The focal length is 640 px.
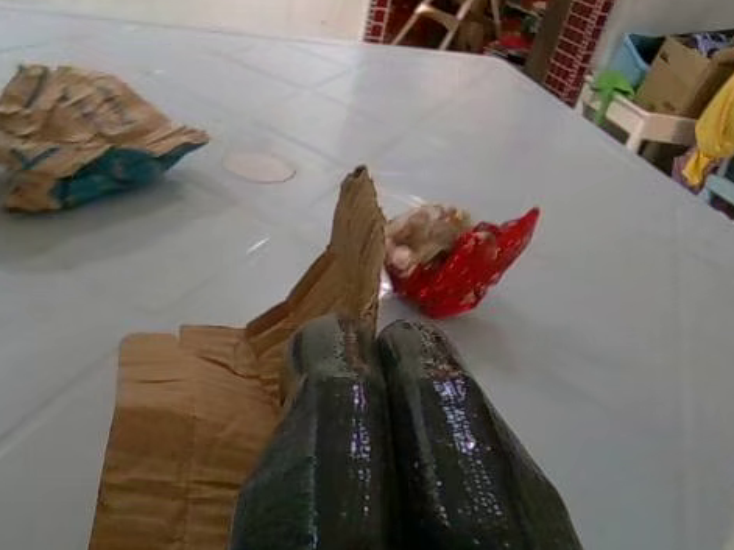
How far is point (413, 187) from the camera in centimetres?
45.1

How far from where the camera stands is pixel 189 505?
11.2 cm

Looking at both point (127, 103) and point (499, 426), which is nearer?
point (499, 426)

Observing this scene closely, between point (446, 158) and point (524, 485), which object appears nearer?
point (524, 485)

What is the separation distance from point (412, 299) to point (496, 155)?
0.902 feet

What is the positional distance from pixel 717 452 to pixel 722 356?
0.09 m

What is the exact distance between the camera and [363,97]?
0.61 metres

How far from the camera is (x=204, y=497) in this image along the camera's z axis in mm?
114

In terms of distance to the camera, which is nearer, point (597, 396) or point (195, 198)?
point (597, 396)

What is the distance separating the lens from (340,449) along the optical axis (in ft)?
0.21

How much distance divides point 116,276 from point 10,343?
63 mm

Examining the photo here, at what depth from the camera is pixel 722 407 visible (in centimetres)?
30.5

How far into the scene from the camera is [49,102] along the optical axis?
351mm

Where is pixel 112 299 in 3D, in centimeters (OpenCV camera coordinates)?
(-11.5, 1.1, 27.7)

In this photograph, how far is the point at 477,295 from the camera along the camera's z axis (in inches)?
12.40

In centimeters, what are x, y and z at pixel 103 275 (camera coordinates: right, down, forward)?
(-12.5, 0.0, 29.2)

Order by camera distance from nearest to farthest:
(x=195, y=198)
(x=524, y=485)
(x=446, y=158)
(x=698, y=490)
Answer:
1. (x=524, y=485)
2. (x=698, y=490)
3. (x=195, y=198)
4. (x=446, y=158)

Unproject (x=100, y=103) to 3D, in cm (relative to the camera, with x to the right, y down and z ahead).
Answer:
(-15.9, -10.2, 36.8)

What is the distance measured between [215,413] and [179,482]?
19 millimetres

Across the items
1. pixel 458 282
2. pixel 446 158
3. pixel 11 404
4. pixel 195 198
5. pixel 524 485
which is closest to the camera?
pixel 524 485

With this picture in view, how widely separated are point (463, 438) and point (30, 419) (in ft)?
0.65

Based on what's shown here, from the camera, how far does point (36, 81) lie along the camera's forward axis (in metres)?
0.37

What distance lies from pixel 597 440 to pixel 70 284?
24.1 centimetres
